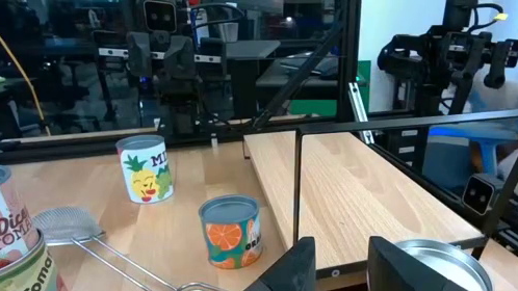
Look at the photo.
What's the horizontal offset of the pineapple-labelled can at [143, 152] from the tool tip in this view? -> left by 0.239 m
remaining TCP advance to the pineapple-labelled can at [143, 152]? -> 0.353 m
